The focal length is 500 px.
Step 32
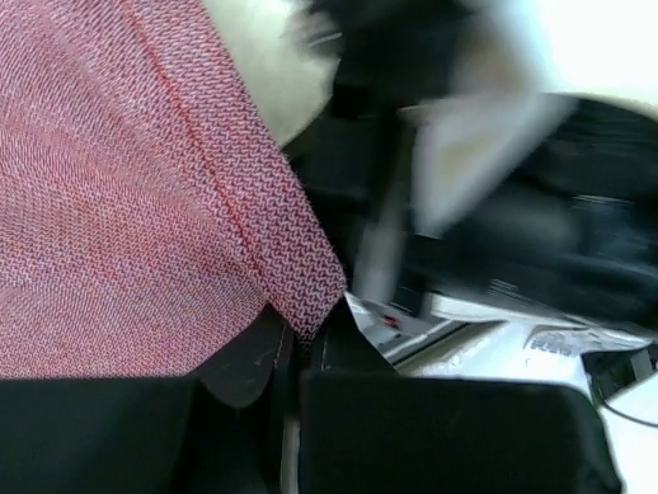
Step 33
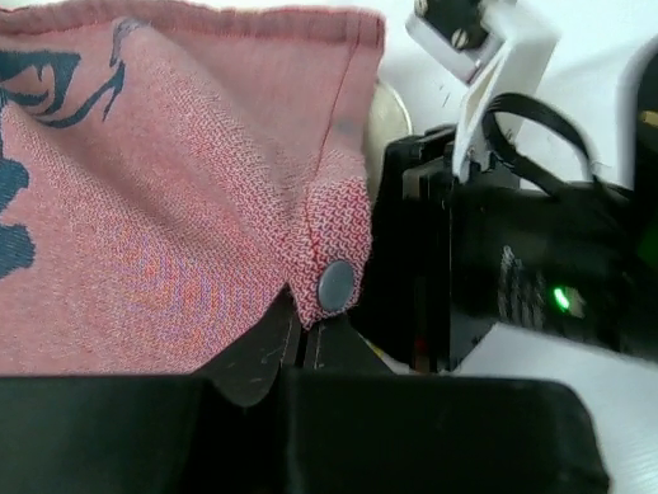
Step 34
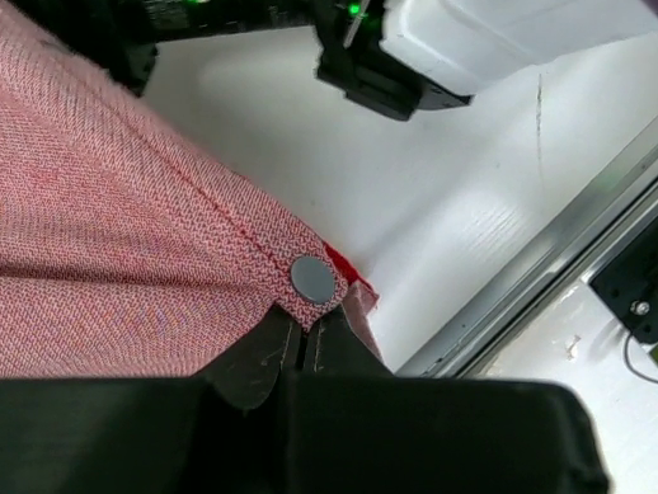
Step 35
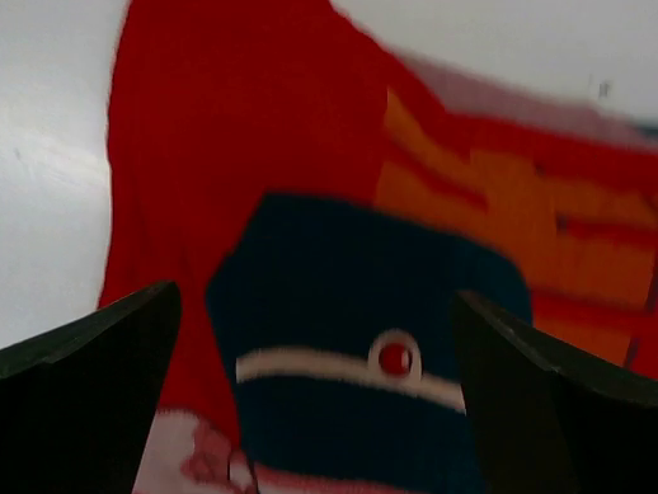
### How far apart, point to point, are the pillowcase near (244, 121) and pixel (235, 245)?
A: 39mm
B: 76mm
B

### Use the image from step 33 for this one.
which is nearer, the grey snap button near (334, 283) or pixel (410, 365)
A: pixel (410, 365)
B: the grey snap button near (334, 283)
B

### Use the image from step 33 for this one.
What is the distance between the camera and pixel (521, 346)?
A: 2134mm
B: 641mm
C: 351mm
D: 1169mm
C

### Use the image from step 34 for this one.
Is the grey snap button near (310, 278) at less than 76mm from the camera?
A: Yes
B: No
B

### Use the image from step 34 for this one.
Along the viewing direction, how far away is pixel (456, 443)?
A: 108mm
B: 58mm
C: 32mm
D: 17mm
C

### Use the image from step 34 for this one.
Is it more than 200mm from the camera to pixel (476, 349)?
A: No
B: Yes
B

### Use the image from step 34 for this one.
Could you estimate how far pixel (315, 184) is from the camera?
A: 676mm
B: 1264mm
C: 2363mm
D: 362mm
D

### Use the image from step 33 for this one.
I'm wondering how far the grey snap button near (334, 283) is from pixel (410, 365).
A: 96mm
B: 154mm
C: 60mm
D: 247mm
A

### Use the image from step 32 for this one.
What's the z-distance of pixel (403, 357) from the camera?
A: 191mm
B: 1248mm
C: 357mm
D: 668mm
C

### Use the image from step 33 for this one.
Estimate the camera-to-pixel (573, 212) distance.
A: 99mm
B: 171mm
B

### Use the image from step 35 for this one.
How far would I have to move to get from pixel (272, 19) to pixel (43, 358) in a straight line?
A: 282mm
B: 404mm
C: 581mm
A

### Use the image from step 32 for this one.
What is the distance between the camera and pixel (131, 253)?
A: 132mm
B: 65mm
A

